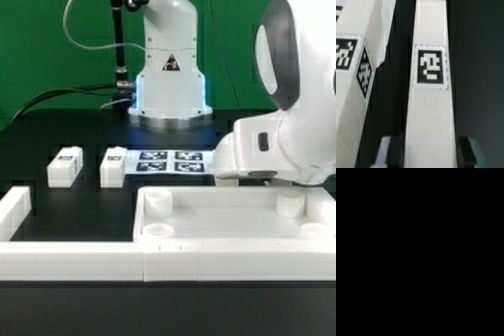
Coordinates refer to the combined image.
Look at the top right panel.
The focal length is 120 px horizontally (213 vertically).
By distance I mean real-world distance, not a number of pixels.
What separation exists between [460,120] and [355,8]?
0.384ft

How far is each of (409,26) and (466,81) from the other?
0.080 metres

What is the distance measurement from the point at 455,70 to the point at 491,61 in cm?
4.2

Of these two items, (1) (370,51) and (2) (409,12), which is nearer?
(1) (370,51)

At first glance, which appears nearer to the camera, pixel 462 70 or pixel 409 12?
pixel 462 70

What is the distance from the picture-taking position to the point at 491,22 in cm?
15.6

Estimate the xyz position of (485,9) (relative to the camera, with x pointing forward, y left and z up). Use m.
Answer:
(0.166, -0.090, 0.058)

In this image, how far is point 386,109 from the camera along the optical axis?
0.112m

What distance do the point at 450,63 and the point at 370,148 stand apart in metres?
0.092

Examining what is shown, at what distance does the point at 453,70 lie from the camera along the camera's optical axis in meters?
0.129

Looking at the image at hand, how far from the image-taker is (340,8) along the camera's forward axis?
16.7 cm

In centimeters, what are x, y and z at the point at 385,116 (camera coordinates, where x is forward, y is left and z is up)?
(11.0, 3.3, -1.8)

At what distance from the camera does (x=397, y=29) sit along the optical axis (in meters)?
0.152

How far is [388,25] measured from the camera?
0.503ft

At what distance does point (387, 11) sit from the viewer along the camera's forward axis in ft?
0.535

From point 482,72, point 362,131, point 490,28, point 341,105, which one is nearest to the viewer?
point 341,105

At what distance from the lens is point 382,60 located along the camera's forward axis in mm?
132
